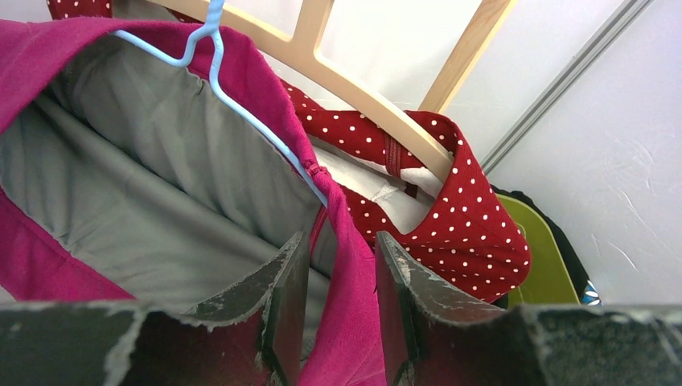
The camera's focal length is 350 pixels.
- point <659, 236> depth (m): 0.651
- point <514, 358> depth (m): 0.035
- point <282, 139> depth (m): 0.181
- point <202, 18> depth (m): 0.219
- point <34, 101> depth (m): 0.231
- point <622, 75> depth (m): 0.676
